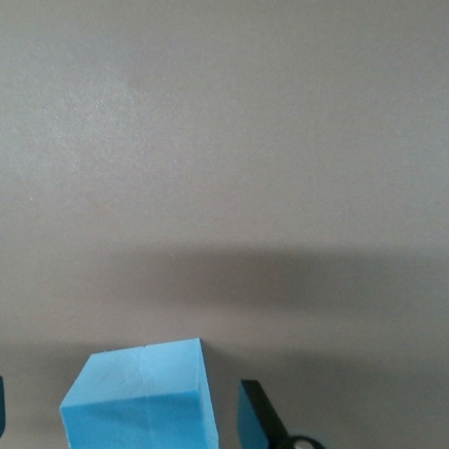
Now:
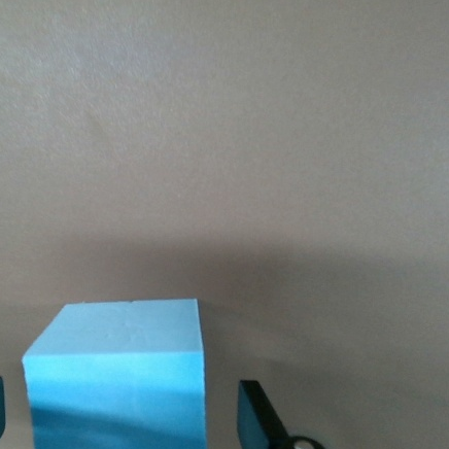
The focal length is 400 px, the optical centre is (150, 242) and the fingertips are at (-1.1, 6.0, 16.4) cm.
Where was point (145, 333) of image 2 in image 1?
[155, 376]
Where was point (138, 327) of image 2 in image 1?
[149, 371]
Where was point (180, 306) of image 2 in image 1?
[185, 347]
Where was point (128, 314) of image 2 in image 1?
[141, 359]
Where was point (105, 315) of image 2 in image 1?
[123, 361]
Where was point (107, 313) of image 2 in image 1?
[125, 359]
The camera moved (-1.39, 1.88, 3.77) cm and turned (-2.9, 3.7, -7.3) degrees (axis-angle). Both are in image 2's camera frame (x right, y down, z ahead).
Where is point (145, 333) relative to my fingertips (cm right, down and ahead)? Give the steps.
Same point in image 1: (155, 376)
Lens distortion: small
Without the rotation = (155, 376) rotated by (2.9, -3.7, 7.3) degrees = (114, 352)
Parallax in x = 114 - 145 = -31 px
Pixels from centre = 114 - 150 = -36 px
Depth = (focal length · move right - pixels from centre · move ahead) / parallax = (400 · (-1.39) - (-36) · 3.77) / (-31) = (-556 - (-135.72)) / (-31) = -420.28 / (-31) = 13.6 cm
Right of the camera = (x - centre x) · depth / focal length = (145 - 150) · 13.6 / 400 = -0.2 cm
Down from the camera = (y - centre y) · depth / focal length = (333 - 242) · 13.6 / 400 = 3.1 cm
Offset = (right, down, depth) - fingertips = (-0.2, 3.1, 13.6) - (-1.1, 6.0, 16.4) = (0.9, -2.9, -2.8) cm
Would the fingertips close on that exact spot? no
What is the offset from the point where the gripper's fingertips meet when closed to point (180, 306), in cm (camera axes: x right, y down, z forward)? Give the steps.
Same point in image 1: (185, 347)
Lens distortion: small
Without the rotation = (185, 347) rotated by (2.9, -3.7, 7.3) degrees = (147, 327)
Parallax in x = 147 - 180 = -33 px
Pixels from centre = 147 - 150 = -3 px
Depth = (focal length · move right - pixels from centre · move ahead) / parallax = (400 · (-1.39) - (-3) · 3.77) / (-33) = (-556 - (-11.31)) / (-33) = -544.69 / (-33) = 16.5 cm
Right of the camera = (x - centre x) · depth / focal length = (180 - 150) · 16.5 / 400 = 1.2 cm
Down from the camera = (y - centre y) · depth / focal length = (306 - 242) · 16.5 / 400 = 2.6 cm
Offset = (right, down, depth) - fingertips = (1.2, 2.6, 16.5) - (-1.1, 6.0, 16.4) = (2.3, -3.4, 0.1) cm
Would the fingertips close on that exact spot? no
